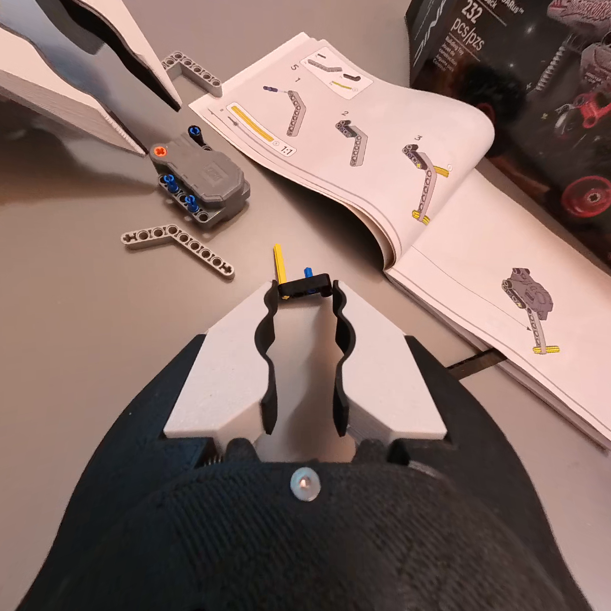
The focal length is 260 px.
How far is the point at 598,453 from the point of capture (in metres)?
0.175

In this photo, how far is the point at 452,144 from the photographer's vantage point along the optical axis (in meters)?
0.169

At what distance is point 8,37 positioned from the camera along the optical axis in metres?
0.103

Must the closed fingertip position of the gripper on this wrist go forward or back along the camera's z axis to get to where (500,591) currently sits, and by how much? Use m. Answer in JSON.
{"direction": "back", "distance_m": 0.115}

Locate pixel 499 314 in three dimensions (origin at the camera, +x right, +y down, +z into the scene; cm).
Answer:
(13.4, 0.6, 17.7)

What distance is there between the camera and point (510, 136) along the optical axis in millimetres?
197

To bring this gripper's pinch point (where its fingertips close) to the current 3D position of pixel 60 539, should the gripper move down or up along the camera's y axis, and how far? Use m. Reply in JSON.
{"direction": "down", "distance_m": 0.056}

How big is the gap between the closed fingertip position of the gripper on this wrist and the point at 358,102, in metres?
0.154

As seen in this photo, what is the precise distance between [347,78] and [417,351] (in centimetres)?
23.4

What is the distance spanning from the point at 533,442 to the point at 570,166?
0.197 metres

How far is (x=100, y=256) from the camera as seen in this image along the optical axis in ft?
0.485

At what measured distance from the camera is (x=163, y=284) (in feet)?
0.494

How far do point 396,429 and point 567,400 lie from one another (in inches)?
7.17

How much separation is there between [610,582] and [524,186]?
275 mm

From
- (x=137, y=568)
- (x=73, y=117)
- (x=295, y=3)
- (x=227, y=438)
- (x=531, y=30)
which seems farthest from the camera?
(x=295, y=3)

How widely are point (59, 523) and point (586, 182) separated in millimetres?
378

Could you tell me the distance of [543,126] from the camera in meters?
0.182

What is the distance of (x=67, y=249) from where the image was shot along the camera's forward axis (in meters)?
0.146

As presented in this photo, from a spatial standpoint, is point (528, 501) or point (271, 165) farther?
point (271, 165)

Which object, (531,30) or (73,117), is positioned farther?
(531,30)

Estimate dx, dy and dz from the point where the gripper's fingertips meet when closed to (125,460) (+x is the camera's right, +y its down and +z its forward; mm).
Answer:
(-40, 49, -96)

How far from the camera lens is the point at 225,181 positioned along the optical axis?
0.147m

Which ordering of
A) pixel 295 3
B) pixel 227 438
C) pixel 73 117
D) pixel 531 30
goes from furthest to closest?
pixel 295 3 → pixel 531 30 → pixel 73 117 → pixel 227 438

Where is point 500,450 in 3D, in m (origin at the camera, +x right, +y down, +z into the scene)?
(0.045, 0.033, 0.059)

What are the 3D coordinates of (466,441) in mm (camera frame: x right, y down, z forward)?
(38, 32, 61)

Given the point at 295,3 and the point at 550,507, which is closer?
the point at 550,507

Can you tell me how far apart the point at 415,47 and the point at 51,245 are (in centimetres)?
31.5
